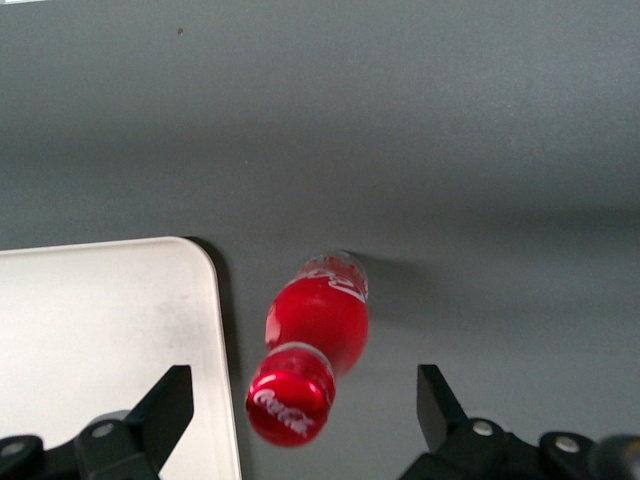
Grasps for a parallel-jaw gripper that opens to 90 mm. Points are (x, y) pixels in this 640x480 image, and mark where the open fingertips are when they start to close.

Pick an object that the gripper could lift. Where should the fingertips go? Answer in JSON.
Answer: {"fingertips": [[236, 346], [363, 386]]}

